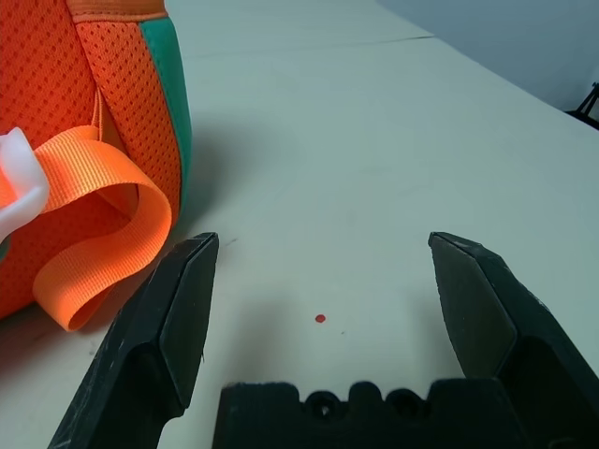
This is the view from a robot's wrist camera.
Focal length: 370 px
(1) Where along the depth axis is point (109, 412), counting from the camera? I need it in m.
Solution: around 0.063 meters
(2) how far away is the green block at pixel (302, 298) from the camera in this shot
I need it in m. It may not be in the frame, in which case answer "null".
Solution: null
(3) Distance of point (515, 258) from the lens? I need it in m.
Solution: around 0.184 meters
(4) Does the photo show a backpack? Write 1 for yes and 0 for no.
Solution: 1
